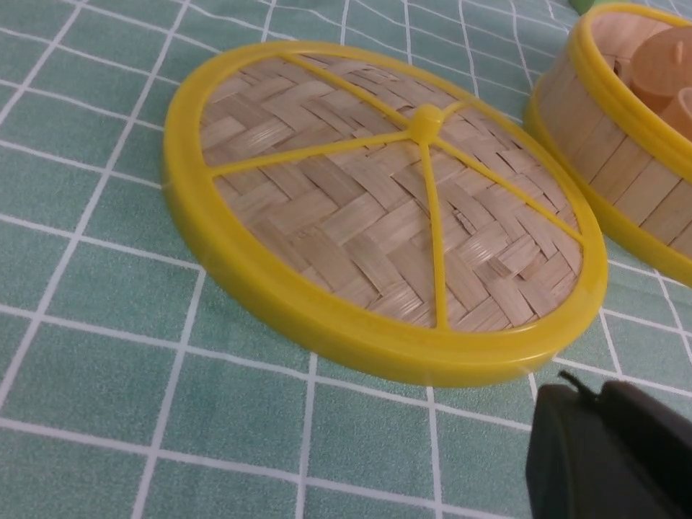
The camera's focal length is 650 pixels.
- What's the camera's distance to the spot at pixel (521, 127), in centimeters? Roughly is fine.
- Approximately 43 cm.
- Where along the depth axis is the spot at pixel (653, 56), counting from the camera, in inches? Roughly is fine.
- Maybe 17 in.
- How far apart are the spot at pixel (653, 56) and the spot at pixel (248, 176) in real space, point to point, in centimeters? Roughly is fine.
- That's roughly 32 cm.
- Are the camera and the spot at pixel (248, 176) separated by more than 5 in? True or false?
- true
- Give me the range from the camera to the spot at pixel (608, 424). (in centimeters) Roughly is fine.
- It's about 10 cm away.
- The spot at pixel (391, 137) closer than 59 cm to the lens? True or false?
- true
